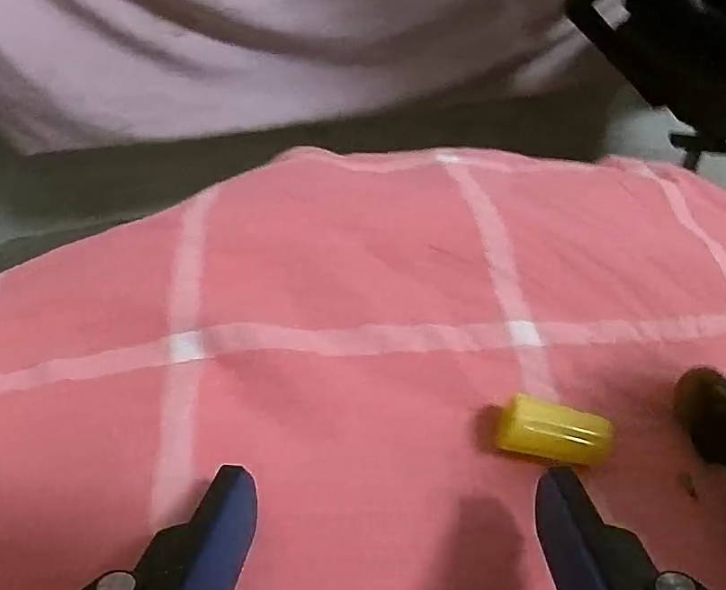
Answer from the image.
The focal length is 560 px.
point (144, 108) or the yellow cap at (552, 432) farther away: point (144, 108)
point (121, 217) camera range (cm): 97.6
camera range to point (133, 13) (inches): 27.2
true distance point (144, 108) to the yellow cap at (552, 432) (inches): 32.3
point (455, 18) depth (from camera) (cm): 81.4
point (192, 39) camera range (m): 0.744
